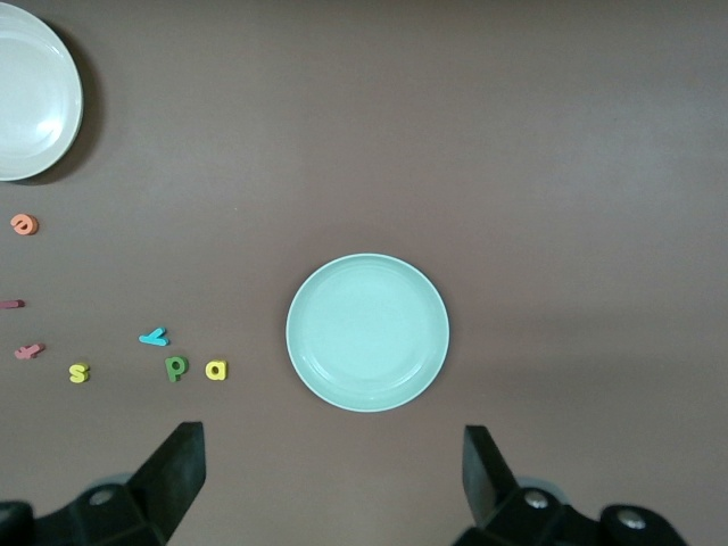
1. Tell me if the blue plate near (367, 329) is further right than the fingers. Answer yes or no.
yes
2. The blue plate near (367, 329) — how far ahead of the fingertips along the approach axis? Reply in plain English.
The forward offset of the blue plate near (367, 329) from the gripper's fingertips along the tool axis is 15.3 inches.
